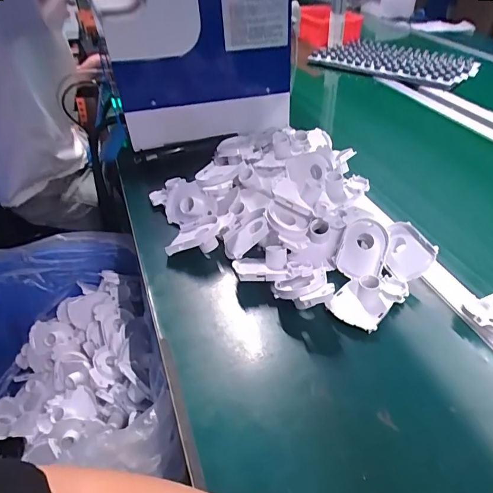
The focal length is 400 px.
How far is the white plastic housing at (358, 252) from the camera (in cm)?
55.3
